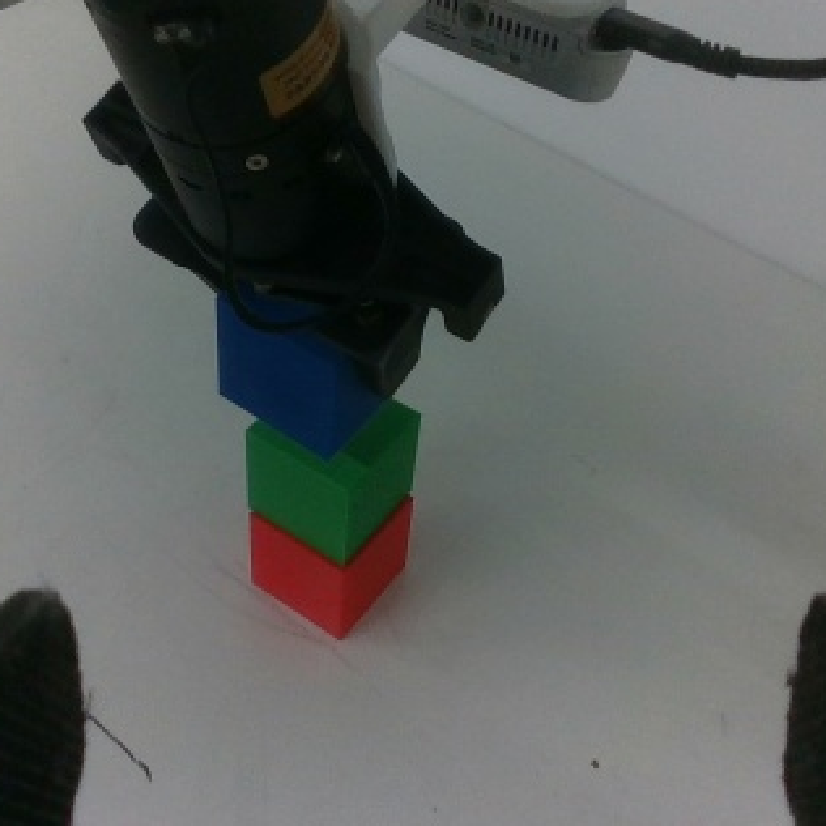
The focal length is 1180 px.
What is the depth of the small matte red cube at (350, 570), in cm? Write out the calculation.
True size ≈ 6.5 cm
Edge pixels: (255, 580), (403, 565)
Apparent size = √((403 - 255)² + (580 - 565)²) = 149 px
Depth = focal length · true size / apparent size = 1180 · 6.5 / 149 = 51.5 cm
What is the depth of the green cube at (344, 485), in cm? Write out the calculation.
True size ≈ 6.7 cm
Edge pixels: (249, 500), (412, 475)
Apparent size = √((412 - 249)² + (500 - 475)²) = 165 px
Depth = focal length · true size / apparent size = 1180 · 6.7 / 165 = 47.9 cm
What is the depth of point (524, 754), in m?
0.476
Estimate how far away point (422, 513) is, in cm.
55.7
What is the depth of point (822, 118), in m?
0.645
